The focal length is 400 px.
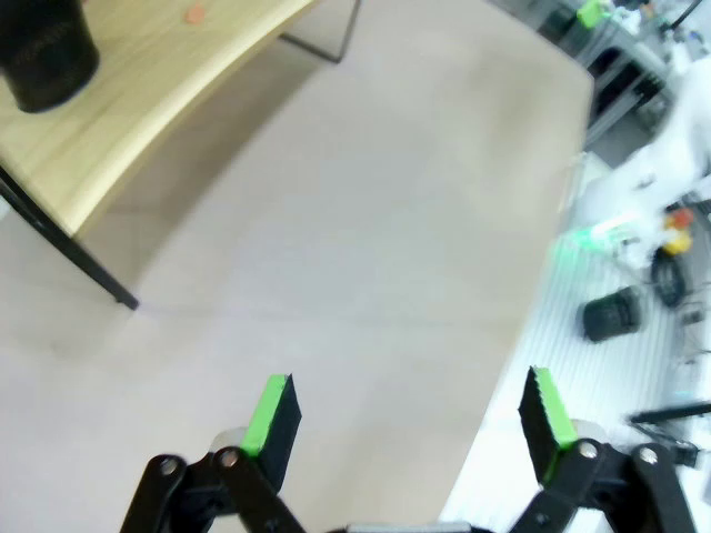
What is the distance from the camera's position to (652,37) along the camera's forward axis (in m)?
1.299

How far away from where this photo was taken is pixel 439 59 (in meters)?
0.553

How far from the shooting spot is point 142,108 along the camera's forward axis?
0.241m

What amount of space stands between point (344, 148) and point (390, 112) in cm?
9.0

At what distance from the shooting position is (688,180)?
0.519 meters

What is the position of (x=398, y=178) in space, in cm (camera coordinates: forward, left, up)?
(46.8, -4.9, 11.2)

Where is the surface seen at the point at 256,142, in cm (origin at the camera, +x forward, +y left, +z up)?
(43.8, 11.6, 14.9)

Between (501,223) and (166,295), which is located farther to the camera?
(501,223)

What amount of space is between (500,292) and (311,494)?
1.006 ft

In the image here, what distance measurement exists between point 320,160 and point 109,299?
0.908ft

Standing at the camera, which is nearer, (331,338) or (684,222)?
(331,338)

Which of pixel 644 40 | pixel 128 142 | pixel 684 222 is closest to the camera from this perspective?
pixel 128 142

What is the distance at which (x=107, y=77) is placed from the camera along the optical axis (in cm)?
24.3

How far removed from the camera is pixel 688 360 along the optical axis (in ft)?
2.142

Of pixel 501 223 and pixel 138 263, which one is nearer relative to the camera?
pixel 138 263

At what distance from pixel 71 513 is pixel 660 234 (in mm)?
1093

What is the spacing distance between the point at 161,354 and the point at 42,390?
0.140 m

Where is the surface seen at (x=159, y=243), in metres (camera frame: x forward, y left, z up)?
(0.379, 0.202, 0.029)

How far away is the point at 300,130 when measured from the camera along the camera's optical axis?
456 mm

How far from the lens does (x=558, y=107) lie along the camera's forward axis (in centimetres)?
59.6

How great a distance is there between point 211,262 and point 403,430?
0.842ft

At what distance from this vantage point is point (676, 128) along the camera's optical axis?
511mm

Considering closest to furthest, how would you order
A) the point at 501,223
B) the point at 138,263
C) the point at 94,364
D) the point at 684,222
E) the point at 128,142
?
the point at 128,142 < the point at 94,364 < the point at 138,263 < the point at 501,223 < the point at 684,222
